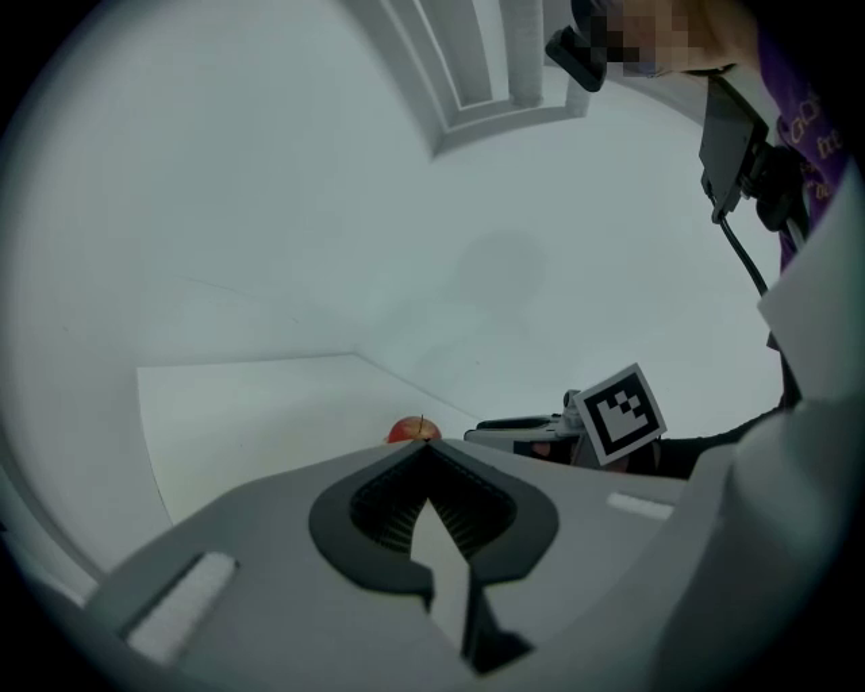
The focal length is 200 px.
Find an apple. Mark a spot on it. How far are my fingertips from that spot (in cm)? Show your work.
Where the fingertips would meet: pixel (446, 438), depth: about 11.0 cm
Apple: pixel (414, 430), depth: about 27.1 cm
Ahead = object depth - fingertip depth = 27.1 - 11.0 = 16.1 cm
Right of the fingertips: about -3.3 cm
Down from the fingertips: about 6.6 cm
Distance = sqrt(ahead^2 + right^2 + down^2) = sqrt(16.1^2 + (-3.3)^2 + 6.6^2) = 17.7 cm
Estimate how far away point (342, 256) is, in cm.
50.0
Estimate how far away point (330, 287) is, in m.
0.507
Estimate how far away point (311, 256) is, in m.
0.416
